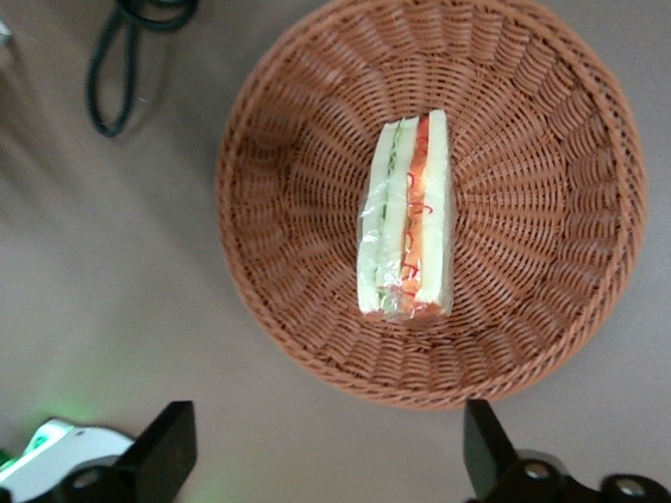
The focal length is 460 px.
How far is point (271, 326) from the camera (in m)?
0.353
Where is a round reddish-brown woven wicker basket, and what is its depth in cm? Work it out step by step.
Pixel: (549, 173)
Edges: (219, 206), (643, 180)
Size in the image = √((643 - 219)² + (206 - 180)²) = 425 px
Real size ≈ 28.6 cm
Depth = focal length × real size / size in the image = 460 × 28.6 / 425 = 31.0 cm
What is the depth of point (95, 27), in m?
0.393
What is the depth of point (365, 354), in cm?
36.4
